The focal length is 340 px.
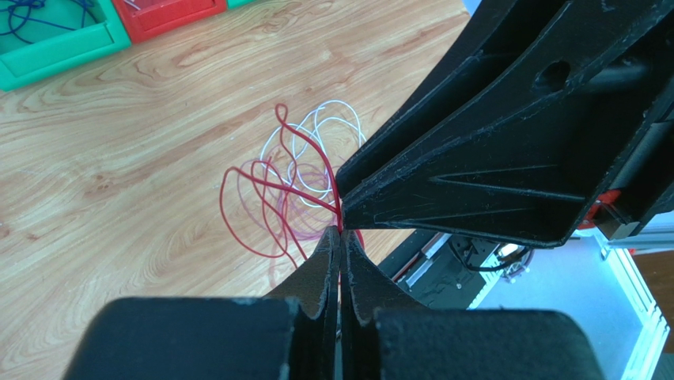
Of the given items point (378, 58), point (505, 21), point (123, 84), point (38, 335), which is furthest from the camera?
point (378, 58)

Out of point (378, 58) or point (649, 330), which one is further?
point (649, 330)

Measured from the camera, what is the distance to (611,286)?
738 millimetres

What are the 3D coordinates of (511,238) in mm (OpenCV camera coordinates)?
(62, 17, 124)

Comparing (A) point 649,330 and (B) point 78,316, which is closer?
(B) point 78,316

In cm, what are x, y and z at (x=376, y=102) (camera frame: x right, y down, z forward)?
(5.3, -14.1, 53.2)

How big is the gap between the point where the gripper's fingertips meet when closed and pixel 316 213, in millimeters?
312

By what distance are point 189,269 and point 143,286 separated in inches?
1.84

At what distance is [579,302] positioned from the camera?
678 millimetres

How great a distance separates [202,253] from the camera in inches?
15.28

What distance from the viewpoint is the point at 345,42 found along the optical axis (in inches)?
20.61

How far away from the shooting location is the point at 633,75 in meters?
0.08

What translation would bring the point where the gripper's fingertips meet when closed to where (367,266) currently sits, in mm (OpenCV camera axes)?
(8, 3, -51)

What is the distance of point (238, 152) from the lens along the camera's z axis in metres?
0.42

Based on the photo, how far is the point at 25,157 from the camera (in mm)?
330

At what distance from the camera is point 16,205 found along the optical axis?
0.32 metres

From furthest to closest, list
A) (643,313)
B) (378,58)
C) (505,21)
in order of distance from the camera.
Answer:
(643,313)
(378,58)
(505,21)

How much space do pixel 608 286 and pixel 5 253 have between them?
0.99 m

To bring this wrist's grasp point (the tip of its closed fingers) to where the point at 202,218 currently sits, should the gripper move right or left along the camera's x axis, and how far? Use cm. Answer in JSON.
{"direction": "left", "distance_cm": 16.1}

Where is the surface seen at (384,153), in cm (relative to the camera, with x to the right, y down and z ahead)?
(1.6, -1.5, 13.1)

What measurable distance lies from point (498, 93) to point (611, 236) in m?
0.07

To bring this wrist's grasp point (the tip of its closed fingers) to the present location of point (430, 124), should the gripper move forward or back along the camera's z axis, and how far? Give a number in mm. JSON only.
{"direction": "back", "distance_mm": 27}

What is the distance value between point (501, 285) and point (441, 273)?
0.442 ft

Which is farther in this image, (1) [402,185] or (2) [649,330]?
(2) [649,330]

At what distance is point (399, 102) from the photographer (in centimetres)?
55.3

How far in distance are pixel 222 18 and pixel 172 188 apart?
0.23 m

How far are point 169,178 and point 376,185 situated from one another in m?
0.34
